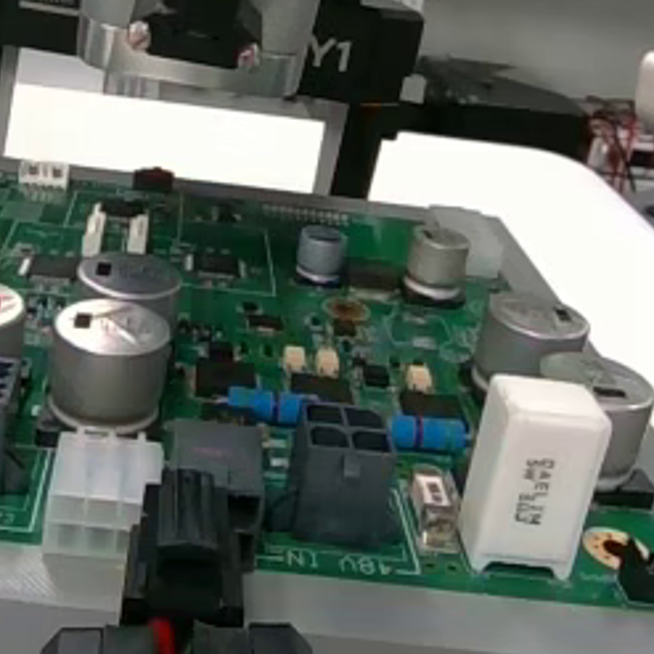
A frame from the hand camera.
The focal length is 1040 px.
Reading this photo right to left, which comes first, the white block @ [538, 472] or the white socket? the white block
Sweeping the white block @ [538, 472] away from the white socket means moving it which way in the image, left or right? right
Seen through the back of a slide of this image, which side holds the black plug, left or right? right
